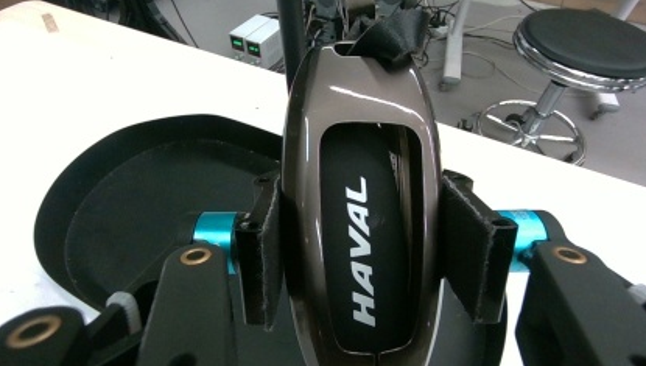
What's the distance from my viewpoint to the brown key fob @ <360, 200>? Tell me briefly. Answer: Close to 7.9 centimetres.
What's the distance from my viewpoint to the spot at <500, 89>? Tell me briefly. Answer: Close to 146.6 centimetres.
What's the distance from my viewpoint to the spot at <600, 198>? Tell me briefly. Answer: Close to 28.2 centimetres.
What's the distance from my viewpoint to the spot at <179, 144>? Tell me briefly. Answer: Close to 29.0 centimetres.
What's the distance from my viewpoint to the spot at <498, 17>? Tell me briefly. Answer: Close to 188.8 centimetres.
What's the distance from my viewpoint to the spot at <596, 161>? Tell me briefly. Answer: Close to 117.9 centimetres.
